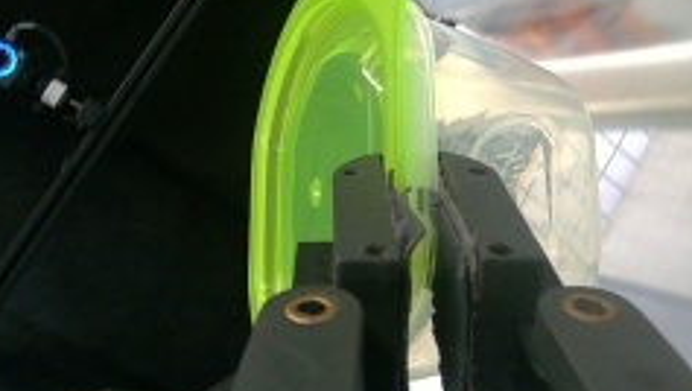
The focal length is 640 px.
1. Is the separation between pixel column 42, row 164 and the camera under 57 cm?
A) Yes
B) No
B
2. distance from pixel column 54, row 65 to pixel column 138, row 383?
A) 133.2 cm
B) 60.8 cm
B
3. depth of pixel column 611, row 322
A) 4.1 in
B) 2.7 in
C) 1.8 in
B
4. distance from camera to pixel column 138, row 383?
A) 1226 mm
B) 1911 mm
A
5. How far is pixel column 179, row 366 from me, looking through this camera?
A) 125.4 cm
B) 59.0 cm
A
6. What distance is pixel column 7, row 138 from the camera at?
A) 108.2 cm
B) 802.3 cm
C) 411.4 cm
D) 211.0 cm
A
